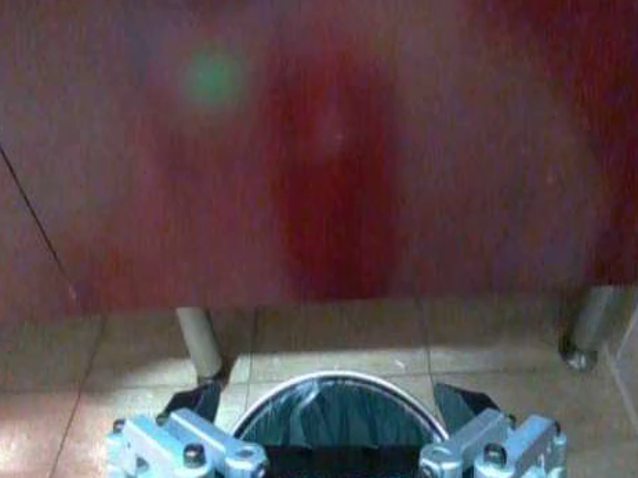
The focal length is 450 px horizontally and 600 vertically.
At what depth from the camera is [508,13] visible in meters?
0.407

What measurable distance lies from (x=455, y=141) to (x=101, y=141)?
0.374 m

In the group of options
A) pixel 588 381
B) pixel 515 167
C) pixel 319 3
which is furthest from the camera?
pixel 588 381

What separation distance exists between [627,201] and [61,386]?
0.886 m

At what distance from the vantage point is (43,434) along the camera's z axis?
28.87 inches

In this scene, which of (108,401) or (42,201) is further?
(108,401)

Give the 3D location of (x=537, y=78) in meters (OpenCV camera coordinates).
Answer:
(0.211, -0.116, 0.440)

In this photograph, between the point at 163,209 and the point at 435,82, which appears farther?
the point at 163,209

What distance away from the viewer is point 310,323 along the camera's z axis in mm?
835

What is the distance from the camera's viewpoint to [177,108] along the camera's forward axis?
45.3 centimetres

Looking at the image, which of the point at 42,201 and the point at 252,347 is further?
the point at 252,347

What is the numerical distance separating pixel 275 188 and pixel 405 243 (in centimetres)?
16.7

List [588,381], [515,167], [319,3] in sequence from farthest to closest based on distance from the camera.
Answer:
1. [588,381]
2. [515,167]
3. [319,3]

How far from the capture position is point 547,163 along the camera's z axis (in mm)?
490

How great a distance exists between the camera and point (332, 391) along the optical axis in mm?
464

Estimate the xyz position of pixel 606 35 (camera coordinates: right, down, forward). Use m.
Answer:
(0.262, -0.139, 0.417)

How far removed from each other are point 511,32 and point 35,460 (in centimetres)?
81.3

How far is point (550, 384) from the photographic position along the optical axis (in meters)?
0.722

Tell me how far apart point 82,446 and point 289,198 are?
50.0 centimetres

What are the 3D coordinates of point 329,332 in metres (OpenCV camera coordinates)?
(0.018, 0.129, 0.822)

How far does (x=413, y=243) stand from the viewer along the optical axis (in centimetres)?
55.1

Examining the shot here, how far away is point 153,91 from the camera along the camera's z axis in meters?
0.444

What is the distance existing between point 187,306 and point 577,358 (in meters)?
0.612
